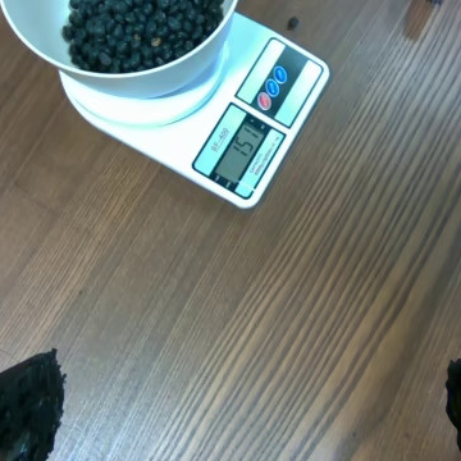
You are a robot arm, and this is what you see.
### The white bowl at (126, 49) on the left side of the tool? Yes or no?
Yes

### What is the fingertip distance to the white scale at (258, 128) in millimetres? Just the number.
285

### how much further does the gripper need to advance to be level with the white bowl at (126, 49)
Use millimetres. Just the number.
272

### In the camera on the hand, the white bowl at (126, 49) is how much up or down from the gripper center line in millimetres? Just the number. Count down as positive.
-58

